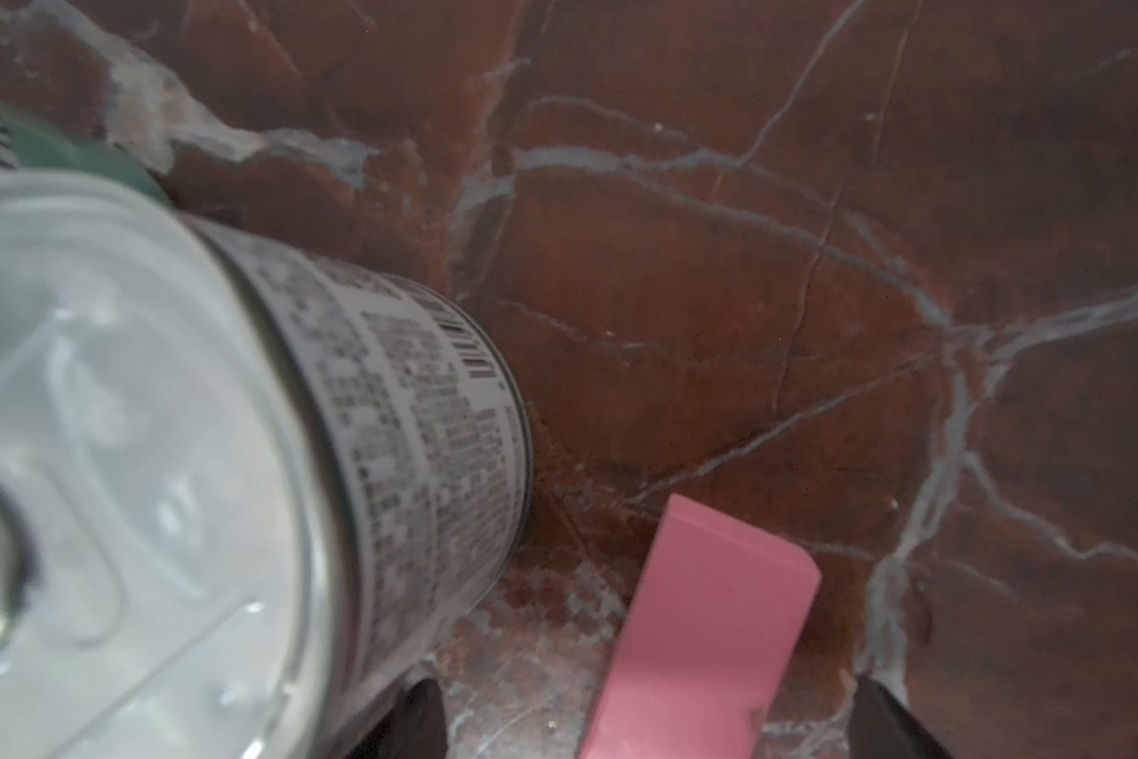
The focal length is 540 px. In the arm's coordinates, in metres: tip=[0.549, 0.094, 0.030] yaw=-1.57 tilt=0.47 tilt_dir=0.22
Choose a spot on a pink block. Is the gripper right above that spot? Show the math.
Pink block: pixel (728, 582)
Where the gripper would land: (649, 694)
Offset right in the image ≈ 0.014 m
Offset up in the image ≈ 0.019 m
Image right, in the arm's axes = (cos(yaw), sin(yaw)) = (cos(-1.57), sin(-1.57)) = (0.001, -1.000)
Image up, in the arm's axes = (-sin(yaw), cos(yaw)) = (1.000, 0.001)
Move = offset right × image right + offset up × image up = 0.014 × (0.001, -1.000) + 0.019 × (1.000, 0.001) = (0.019, -0.014) m
Target = tip + move = (0.549, 0.094) + (0.019, -0.014) = (0.568, 0.080) m
Length of the move = √(0.019² + (-0.014)²) = 0.024 m
Lined up (within 0.02 m)? 0.024 ≥ 0.02, so no
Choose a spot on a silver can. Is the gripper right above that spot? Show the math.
Silver can: pixel (214, 455)
Where the gripper would land: (649, 694)
Offset right in the image ≈ -0.037 m
Offset up in the image ≈ 0.045 m
Image right, in the arm's axes = (cos(yaw), sin(yaw)) = (cos(-1.57), sin(-1.57)) = (0.001, -1.000)
Image up, in the arm's axes = (-sin(yaw), cos(yaw)) = (1.000, 0.001)
Move = offset right × image right + offset up × image up = -0.037 × (0.001, -1.000) + 0.045 × (1.000, 0.001) = (0.045, 0.037) m
Target = tip + move = (0.549, 0.094) + (0.045, 0.037) = (0.594, 0.131) m
Length of the move = √(0.045² + 0.037²) = 0.058 m
Lined up (within 0.02 m)? 0.058 ≥ 0.02, so no
